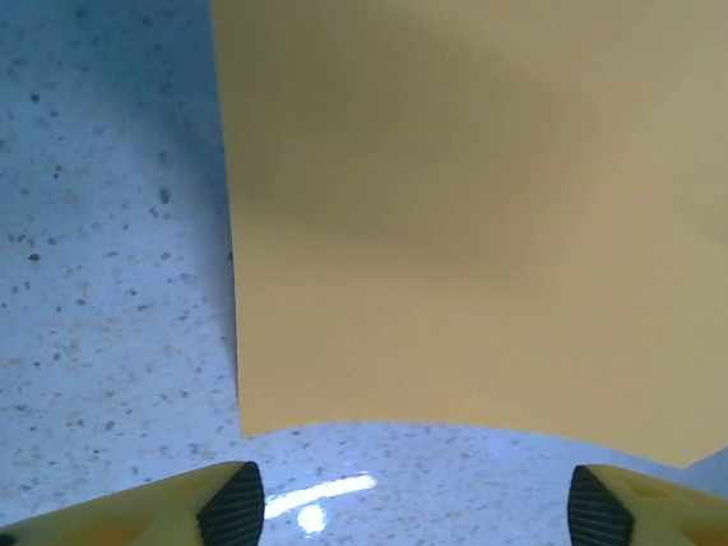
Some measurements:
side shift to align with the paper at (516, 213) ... Right 27 mm.
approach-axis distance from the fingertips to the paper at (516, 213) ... 63 mm.
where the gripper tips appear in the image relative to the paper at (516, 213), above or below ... Below.
